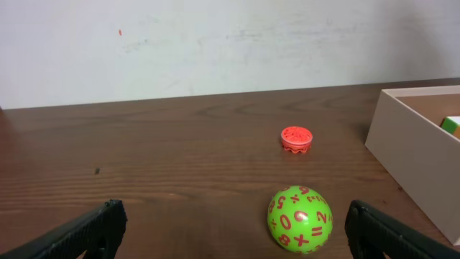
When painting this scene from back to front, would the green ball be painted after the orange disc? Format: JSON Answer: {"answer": "yes"}
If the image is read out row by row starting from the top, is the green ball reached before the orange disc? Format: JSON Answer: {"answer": "no"}
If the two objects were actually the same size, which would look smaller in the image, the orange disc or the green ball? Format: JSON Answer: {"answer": "the orange disc"}
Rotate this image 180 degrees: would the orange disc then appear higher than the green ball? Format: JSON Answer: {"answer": "no"}
